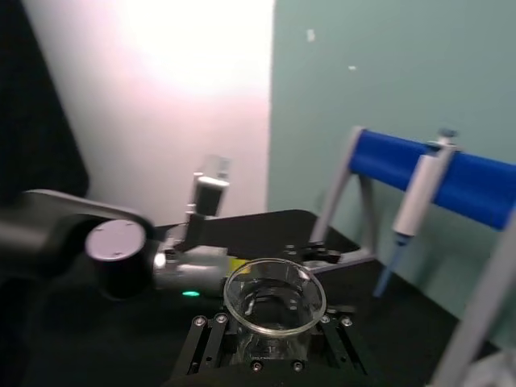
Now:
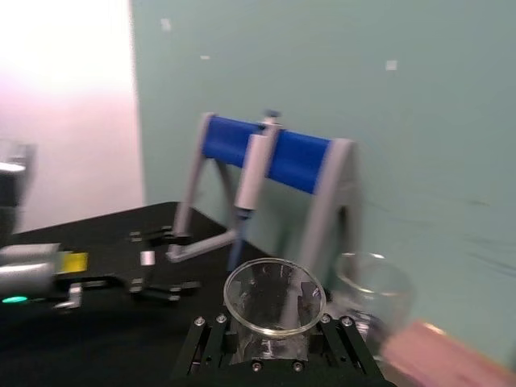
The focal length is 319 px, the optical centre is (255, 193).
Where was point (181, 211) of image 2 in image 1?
[320, 226]
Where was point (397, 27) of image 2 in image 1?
out of view
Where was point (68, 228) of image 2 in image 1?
[208, 226]
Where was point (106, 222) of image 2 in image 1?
[240, 224]
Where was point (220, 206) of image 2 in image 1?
[354, 222]
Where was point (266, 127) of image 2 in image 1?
[441, 148]
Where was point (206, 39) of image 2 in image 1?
[356, 49]
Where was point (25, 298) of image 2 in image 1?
[198, 294]
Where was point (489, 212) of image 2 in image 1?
out of view
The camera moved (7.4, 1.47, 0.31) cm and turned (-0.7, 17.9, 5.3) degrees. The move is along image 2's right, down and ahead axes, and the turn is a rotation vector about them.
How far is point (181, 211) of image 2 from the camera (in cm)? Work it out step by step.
Same point in image 1: (320, 226)
Lens distortion: small
Corrected for the turn = (320, 226) rotated by (0.7, -17.9, -5.3) degrees = (222, 220)
Parallax in x = 222 - 181 = 41 px
Pixels from centre = 222 - 255 = -33 px
Depth = (focal length × move right - pixels from centre × move ahead) / parallax = (319 × 7.4 - (-33) × 0.31) / 41 = (2360.6 - (-10.23)) / 41 = 2370.83 / 41 = 57.8 cm
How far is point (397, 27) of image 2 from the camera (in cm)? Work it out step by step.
Same point in image 1: out of view, so can't triangulate
Depth ≈ 37.9 cm
